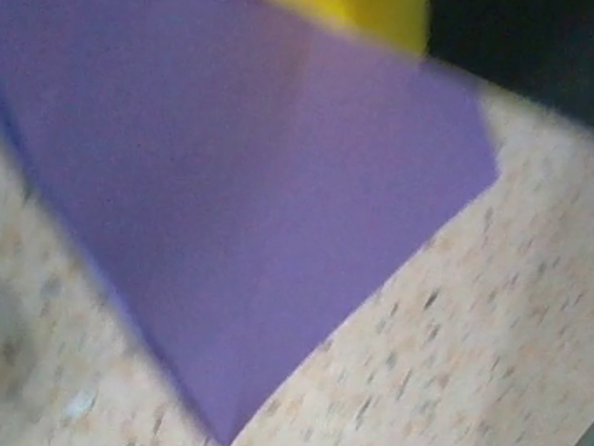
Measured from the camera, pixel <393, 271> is 152 mm away.
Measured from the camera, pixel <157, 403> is 120 mm away.
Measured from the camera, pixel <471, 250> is 169 mm away.
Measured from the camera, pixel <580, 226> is 202 mm away.
